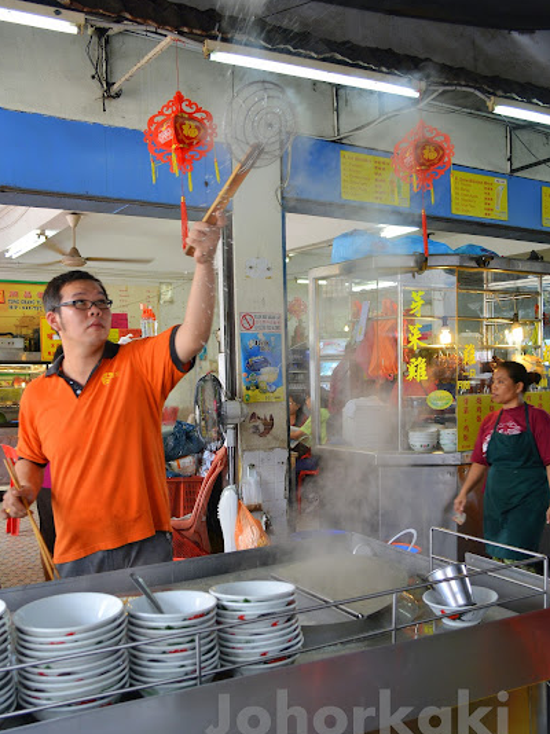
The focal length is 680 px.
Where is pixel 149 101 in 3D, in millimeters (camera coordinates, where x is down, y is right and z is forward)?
(-1725, -817, 4359)

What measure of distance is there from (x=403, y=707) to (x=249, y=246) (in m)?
3.56

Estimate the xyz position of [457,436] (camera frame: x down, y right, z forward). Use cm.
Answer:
(53, 139, 518)

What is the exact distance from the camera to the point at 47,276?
1106 cm

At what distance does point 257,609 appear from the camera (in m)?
1.32

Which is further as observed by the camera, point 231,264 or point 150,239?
point 150,239

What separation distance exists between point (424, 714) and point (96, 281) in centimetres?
160

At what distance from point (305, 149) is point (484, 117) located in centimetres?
209

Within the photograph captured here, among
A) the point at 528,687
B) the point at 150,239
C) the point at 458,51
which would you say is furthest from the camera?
the point at 150,239

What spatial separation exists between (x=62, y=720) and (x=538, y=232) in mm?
6383

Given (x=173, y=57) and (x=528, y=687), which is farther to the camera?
(x=173, y=57)

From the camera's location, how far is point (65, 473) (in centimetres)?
218

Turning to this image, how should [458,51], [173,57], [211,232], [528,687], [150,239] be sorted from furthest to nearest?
[150,239] → [458,51] → [173,57] → [211,232] → [528,687]

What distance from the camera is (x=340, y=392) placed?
5.94 m

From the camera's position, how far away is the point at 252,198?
4552 mm

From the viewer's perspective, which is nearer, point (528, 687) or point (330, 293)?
point (528, 687)

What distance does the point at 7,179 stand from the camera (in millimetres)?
3863

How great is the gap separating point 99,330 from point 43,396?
1.05 feet

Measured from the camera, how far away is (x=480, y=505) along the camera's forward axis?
16.8ft

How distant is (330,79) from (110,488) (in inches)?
113

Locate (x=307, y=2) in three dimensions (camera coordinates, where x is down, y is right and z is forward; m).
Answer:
(-2.49, 0.22, 4.62)

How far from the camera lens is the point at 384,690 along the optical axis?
129 centimetres

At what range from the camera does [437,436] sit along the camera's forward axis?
518cm
